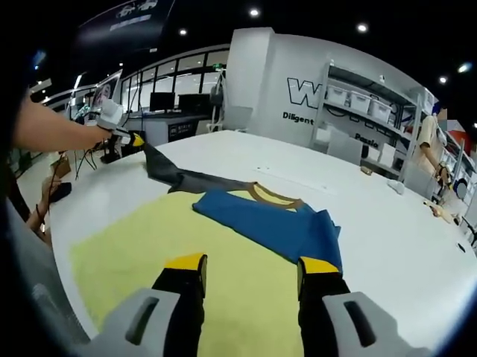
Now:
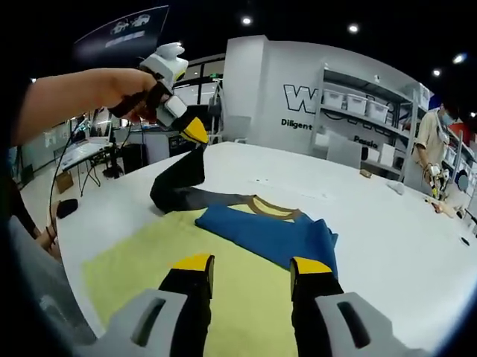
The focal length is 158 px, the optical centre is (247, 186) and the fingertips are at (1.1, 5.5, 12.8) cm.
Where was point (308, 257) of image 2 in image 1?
[315, 256]
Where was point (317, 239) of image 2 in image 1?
[320, 230]
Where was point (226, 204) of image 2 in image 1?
[226, 189]
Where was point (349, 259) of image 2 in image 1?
[352, 252]
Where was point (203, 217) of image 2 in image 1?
[201, 202]
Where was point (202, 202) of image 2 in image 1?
[200, 186]
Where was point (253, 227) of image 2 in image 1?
[254, 215]
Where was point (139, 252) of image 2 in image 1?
[132, 236]
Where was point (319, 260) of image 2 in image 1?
[325, 259]
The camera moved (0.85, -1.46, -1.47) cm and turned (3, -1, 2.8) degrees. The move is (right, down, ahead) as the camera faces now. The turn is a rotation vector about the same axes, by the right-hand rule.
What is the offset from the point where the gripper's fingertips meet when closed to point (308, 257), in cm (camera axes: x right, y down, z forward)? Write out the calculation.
Same point in image 1: (315, 256)
Lens distortion: too large to triangulate
Depth by eye: about 23.8 cm
Right of the camera: about 10.6 cm
Down from the camera: about 12.3 cm
Offset = (right, down, depth) - fingertips = (10.6, 12.3, 23.8) - (1.1, 5.5, 12.8) = (9.5, 6.8, 11.0) cm
Is that point where the fingertips would close? no
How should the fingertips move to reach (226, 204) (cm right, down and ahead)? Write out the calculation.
Same point in image 1: (226, 189)
Lens distortion: small
Corrected for the turn = (226, 189) rotated by (-3, 1, -2.8) degrees = (229, 198)
Disparity in y = 198 - 204 = -6 px, too small to triangulate
Depth by eye: about 37.6 cm
Right of the camera = (x - centre x) * depth / focal length = (226 - 247) * 37.6 / 158 = -5.0 cm
Down from the camera = (y - centre y) * depth / focal length = (204 - 186) * 37.6 / 158 = 4.3 cm
Offset = (right, down, depth) - fingertips = (-5.0, 4.3, 37.6) - (1.1, 5.5, 12.8) = (-6.1, -1.2, 24.8) cm
Is that point where the fingertips would close? no
